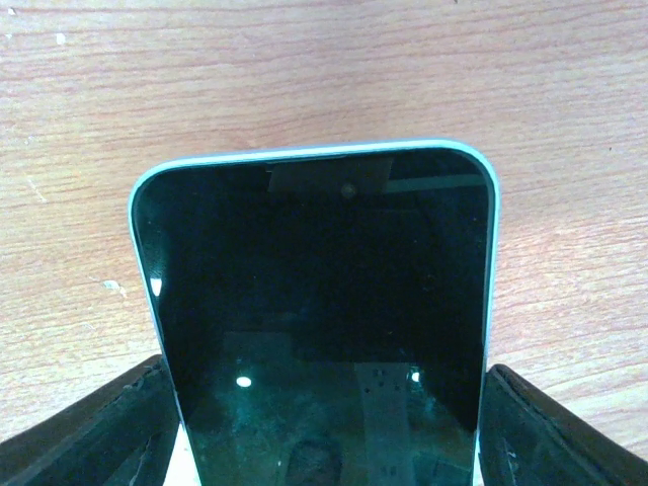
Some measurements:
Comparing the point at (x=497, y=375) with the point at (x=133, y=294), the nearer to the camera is the point at (x=497, y=375).
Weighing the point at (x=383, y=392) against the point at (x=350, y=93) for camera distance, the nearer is the point at (x=383, y=392).
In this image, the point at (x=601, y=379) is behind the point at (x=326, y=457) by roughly 6.5 cm.
